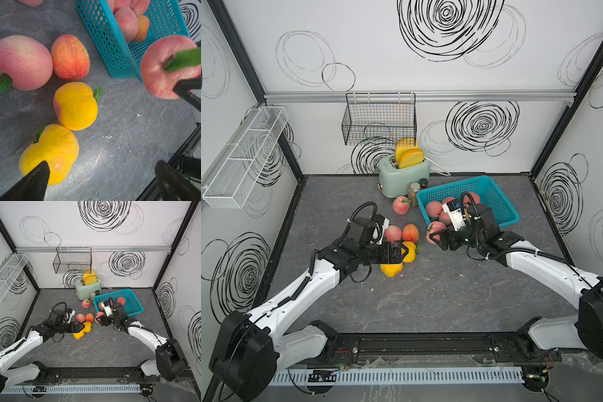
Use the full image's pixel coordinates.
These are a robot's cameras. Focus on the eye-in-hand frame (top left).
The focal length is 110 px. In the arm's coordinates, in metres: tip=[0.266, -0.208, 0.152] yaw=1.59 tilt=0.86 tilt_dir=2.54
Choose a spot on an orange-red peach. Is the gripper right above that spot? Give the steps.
Orange-red peach: pixel (70, 56)
Going straight down, the gripper lands at: (71, 149)
Gap right in the image ≈ -0.007 m
Gap up in the image ≈ 0.134 m
Image right, in the arm's axes = (cos(yaw), sin(yaw)) = (cos(1.59), sin(1.59)) = (-0.019, 1.000)
Image up, in the arm's axes = (-sin(yaw), cos(yaw)) = (-1.000, -0.019)
Move = gap right · image right + gap up · image up = -0.007 · (-0.019, 1.000) + 0.134 · (-1.000, -0.019) = (-0.134, -0.010) m
New position = tip + move = (0.266, -0.208) + (-0.134, -0.010) = (0.132, -0.218) m
Length of the move = √((-0.134)² + (-0.010)²) = 0.134 m
Lined up (within 0.02 m)? 0.134 ≥ 0.02, so no
